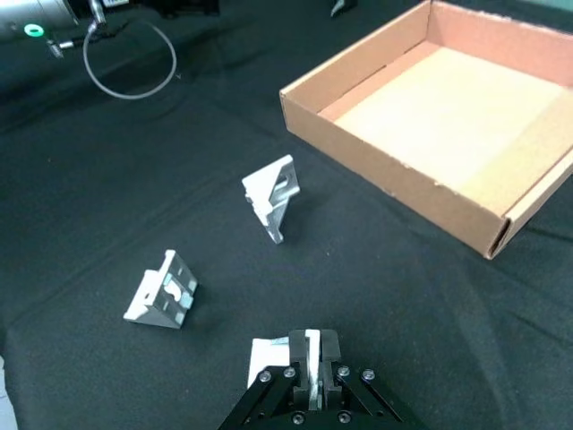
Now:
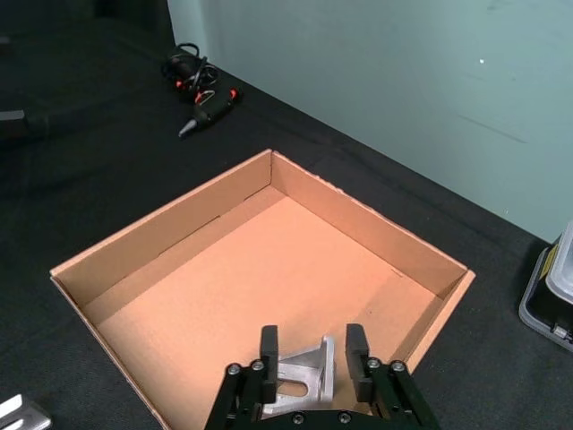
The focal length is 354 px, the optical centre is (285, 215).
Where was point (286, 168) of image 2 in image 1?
[446, 16]
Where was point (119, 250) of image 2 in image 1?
[320, 82]
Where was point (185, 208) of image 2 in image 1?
[364, 51]
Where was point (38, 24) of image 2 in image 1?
out of view
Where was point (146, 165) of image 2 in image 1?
[309, 40]
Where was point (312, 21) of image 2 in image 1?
out of view
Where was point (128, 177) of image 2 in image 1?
[297, 50]
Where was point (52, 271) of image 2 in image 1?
[282, 91]
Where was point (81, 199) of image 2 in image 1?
[266, 67]
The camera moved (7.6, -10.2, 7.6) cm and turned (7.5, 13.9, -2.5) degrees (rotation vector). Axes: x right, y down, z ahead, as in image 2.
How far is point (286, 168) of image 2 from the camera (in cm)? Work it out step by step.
In image 1: (446, 16)
Lens distortion: small
Without the rotation = (446, 16) rotated by (-7.5, -13.9, 2.5) degrees = (351, 89)
Parallax in y = 89 - 168 = -79 px
Pixels from centre = 89 - 215 = -126 px
Depth = (focal length × move down - pixels from centre × move ahead) / parallax = (354 × (-10.2) - (-126) × 7.6) / (-79) = (-3610.8 - (-957.6)) / (-79) = -2653.2 / (-79) = 33.6 cm
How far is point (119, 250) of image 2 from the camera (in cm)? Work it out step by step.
In image 1: (320, 82)
Lens distortion: small
Without the rotation = (320, 82) rotated by (-7.5, -13.9, 2.5) degrees = (238, 132)
Parallax in x = 238 - 119 = 119 px
Pixels from centre = 238 - 285 = -47 px
Depth = (focal length × move right - pixels from centre × move ahead) / parallax = (354 × 7.6 - (-47) × 7.6) / 119 = (2690.4 - (-357.2)) / 119 = 3047.6 / 119 = 25.6 cm
